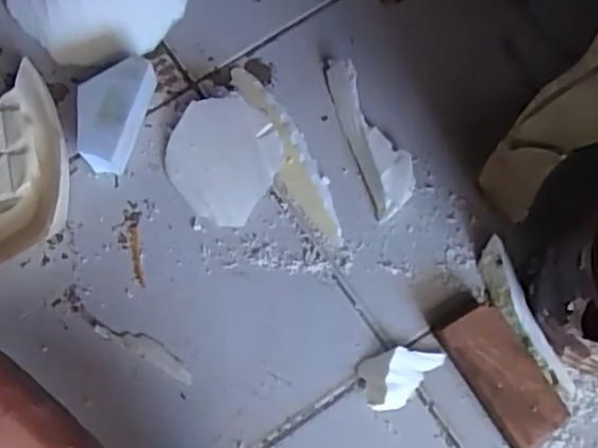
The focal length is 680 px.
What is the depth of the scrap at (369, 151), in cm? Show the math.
Endpoints: (332, 58), (394, 216)
Actual span ~ 14.9 cm
Span in pixels = sqrt((394 - 332)**2 + (216 - 58)**2) = 170 px
Depth = focal length * actual span / span in pixels = 680 * 14.9 / 170 = 59.6 cm
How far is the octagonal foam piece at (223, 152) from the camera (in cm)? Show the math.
Endpoints: (264, 114), (192, 211)
Actual span ~ 10.5 cm
Span in pixels = sqrt((264 - 192)**2 + (211 - 114)**2) = 121 px
Depth = focal length * actual span / span in pixels = 680 * 10.5 / 121 = 59.0 cm
